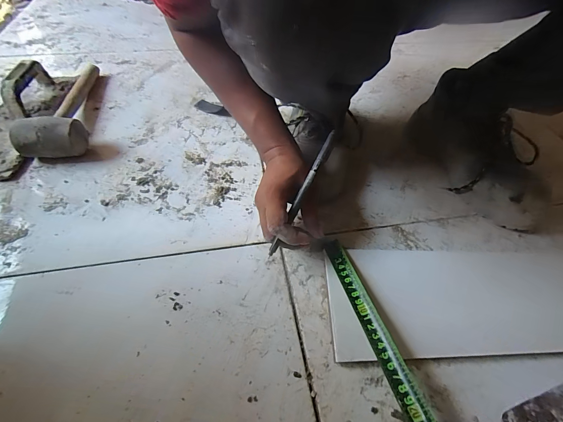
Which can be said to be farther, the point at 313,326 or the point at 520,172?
the point at 520,172

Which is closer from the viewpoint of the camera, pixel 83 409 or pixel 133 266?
pixel 83 409

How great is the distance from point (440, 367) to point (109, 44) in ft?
3.201

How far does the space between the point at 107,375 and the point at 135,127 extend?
422mm

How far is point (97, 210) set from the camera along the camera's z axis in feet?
1.390

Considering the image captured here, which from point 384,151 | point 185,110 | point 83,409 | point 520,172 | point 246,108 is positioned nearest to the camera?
point 83,409

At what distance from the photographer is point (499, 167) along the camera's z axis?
0.425 metres

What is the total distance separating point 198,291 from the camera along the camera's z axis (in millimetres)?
354

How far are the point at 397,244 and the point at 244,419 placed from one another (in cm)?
28.3

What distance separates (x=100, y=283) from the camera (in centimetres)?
35.7

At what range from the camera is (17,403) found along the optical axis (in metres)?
0.281

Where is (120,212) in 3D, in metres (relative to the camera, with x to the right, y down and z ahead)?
(-0.232, 0.002, 0.424)

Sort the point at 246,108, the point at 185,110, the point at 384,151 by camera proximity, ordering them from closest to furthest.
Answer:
1. the point at 246,108
2. the point at 384,151
3. the point at 185,110

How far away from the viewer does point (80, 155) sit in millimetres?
493

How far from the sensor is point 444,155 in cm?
48.6

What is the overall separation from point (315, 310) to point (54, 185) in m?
0.431

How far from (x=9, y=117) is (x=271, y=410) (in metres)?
0.639

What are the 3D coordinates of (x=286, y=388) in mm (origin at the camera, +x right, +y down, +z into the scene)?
(4, 178, 295)

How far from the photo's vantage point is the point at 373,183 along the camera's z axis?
481 mm

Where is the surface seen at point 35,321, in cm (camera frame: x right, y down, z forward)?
(-27.4, 12.3, 32.6)

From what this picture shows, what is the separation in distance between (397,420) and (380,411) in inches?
0.63

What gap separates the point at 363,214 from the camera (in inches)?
17.40

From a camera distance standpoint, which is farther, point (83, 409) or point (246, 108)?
point (246, 108)
